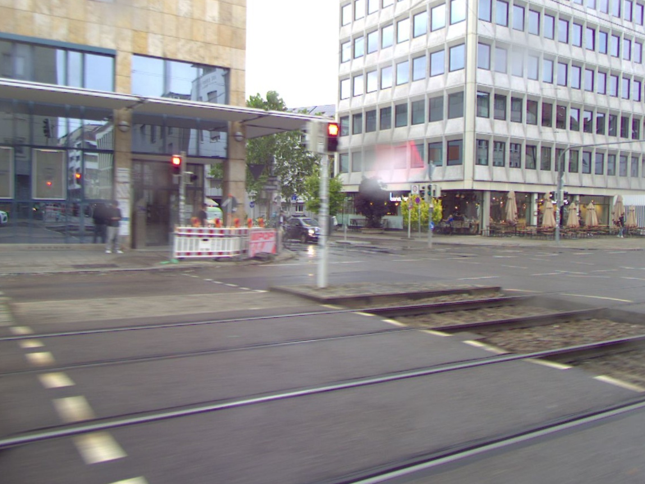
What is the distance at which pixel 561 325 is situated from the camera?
8.80 metres

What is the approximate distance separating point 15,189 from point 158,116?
5.59 metres

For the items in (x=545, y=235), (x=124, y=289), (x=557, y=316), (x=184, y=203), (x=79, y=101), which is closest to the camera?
(x=557, y=316)

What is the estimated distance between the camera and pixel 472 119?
3997 cm

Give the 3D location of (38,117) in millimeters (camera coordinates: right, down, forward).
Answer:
(-9530, -4014, 17655)

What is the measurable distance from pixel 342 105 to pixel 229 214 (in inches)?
1382

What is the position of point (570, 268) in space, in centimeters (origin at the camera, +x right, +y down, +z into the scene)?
(733, 74, 1720)

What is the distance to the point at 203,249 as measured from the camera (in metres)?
17.4

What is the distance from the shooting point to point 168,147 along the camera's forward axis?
20363mm

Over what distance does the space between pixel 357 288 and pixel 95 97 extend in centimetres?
1156

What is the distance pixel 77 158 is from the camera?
727 inches

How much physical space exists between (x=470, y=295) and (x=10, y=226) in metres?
14.5

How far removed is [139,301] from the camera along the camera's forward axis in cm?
878

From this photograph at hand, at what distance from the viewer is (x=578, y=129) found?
47.6 meters

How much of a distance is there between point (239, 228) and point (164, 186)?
616 centimetres

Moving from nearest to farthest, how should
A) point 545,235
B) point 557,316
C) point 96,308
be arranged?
point 96,308
point 557,316
point 545,235

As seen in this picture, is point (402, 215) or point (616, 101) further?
point (616, 101)

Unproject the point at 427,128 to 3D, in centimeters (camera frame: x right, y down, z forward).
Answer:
(791, -837, 4276)

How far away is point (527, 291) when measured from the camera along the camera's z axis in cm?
1152

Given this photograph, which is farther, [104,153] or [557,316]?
[104,153]

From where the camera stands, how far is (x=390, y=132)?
46.0 m

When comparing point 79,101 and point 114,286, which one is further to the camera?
point 79,101

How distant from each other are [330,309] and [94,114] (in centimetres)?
1404
